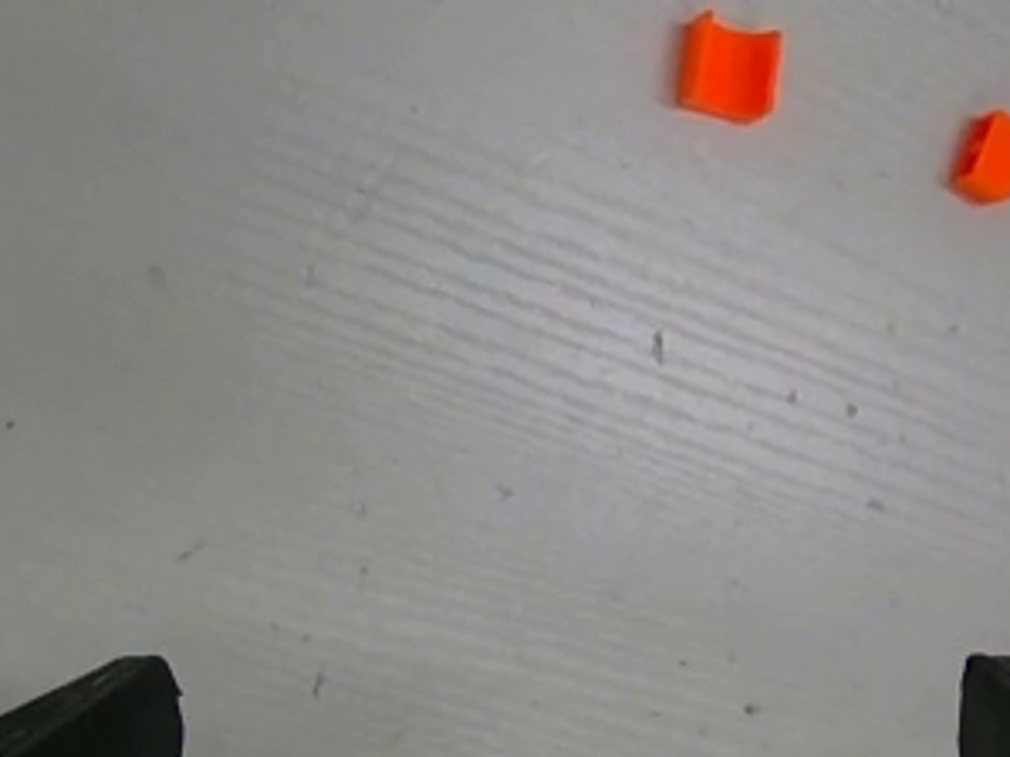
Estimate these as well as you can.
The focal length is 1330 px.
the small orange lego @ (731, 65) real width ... 1.9 cm
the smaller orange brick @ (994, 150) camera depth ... 26.6 cm
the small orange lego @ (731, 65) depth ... 24.5 cm
